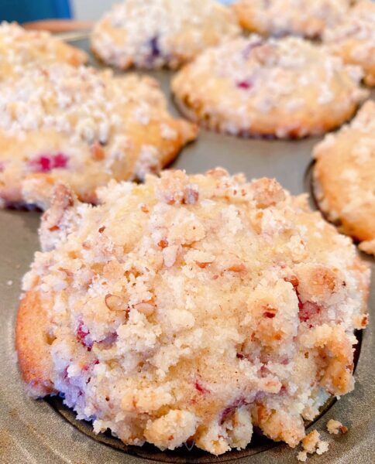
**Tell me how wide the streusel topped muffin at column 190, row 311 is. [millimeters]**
80 mm wide.

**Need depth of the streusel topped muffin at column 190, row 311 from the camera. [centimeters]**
Around 17.5 cm.

